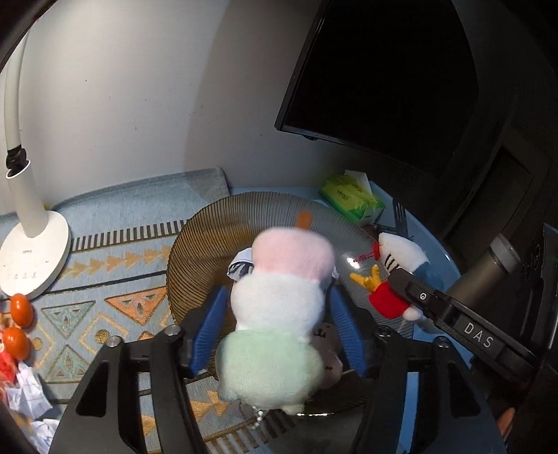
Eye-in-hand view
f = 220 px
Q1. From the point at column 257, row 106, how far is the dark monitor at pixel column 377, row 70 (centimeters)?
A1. Around 20.8cm, point to point.

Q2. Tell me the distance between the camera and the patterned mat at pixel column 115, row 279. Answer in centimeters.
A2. That's 19.6cm.

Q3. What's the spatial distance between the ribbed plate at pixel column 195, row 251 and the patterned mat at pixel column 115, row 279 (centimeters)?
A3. Looks like 11.4cm.

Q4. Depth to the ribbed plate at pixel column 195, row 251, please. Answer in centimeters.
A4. It's 20.6cm away.

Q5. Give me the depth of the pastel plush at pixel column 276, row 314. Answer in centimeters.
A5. Close to 9.3cm.

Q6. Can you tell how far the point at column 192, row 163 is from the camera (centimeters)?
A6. That's 33.1cm.

